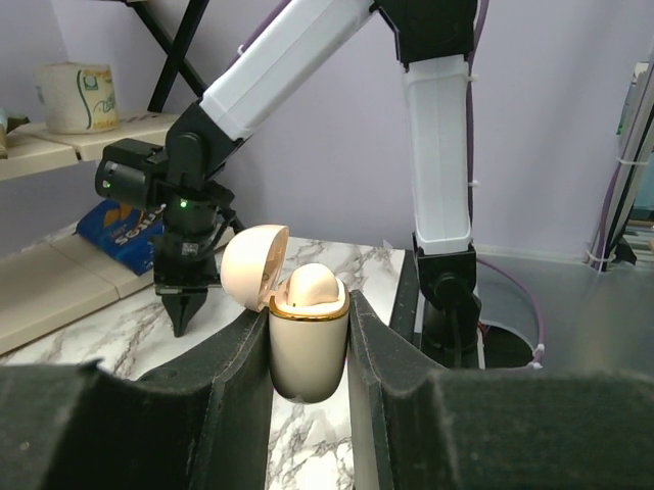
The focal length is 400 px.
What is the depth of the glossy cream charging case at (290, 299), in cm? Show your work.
True span ≈ 5.2 cm
Endpoints: (253, 227), (336, 387)
Span in the image = √((336 − 253)² + (387 − 227)²) = 180 px
Distance from the camera = focal length × true span ÷ span in the image = 400 × 5.2 ÷ 180 = 11.6 cm
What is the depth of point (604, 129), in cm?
61.6
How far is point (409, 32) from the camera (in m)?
0.326
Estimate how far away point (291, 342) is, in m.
0.104
